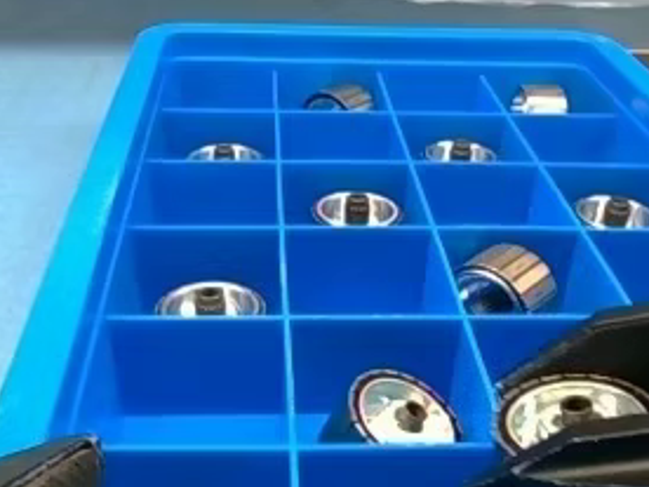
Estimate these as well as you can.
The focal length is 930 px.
Q: What distance is the spot at pixel [403, 412] from the camera at?
A. 147 millimetres
B. 388 millimetres
C. 239 millimetres
D. 632 millimetres
A: C.
Q: Compared with the spot at pixel [462, 262], is the spot at pixel [243, 323] closer to the camera?
A. No
B. Yes
A: B.
Q: What is the distance between the camera and the spot at pixel [38, 330]?
A. 426 millimetres
B. 224 millimetres
C. 118 millimetres
D. 809 millimetres
A: B.
Q: please estimate depth for the spot at pixel [551, 245]
A. 305 millimetres
B. 145 millimetres
A: A.
Q: Distance from the spot at pixel [121, 436] to the spot at pixel [243, 323]?
A. 49 millimetres
B. 22 millimetres
C. 10 millimetres
A: A.
Q: Looking at this photo, what's the depth of the spot at pixel [483, 302]?
A. 437 millimetres
B. 994 millimetres
C. 290 millimetres
D. 659 millimetres
A: C.
Q: Quick one: depth of the spot at pixel [121, 436]?
A. 424 millimetres
B. 264 millimetres
A: B.
